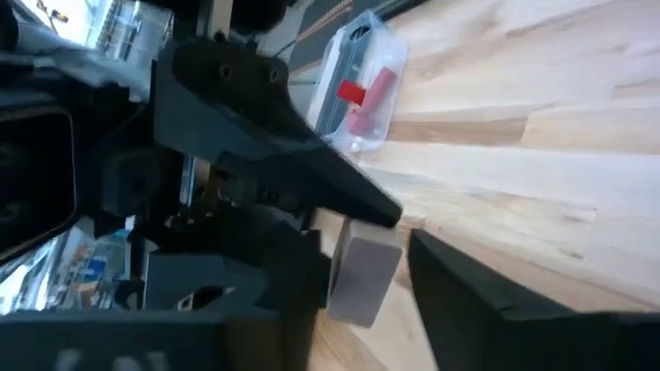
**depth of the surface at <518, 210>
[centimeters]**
Roughly 29.8 cm.

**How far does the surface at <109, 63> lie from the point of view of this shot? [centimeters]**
Roughly 14.4 cm.

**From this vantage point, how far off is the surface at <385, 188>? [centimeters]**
Roughly 47.2 cm.

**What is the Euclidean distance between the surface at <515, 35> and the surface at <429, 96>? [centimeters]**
Roughly 12.0 cm.

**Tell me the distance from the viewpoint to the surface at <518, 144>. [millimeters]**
Roughly 316 mm.

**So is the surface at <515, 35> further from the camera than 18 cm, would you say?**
Yes.

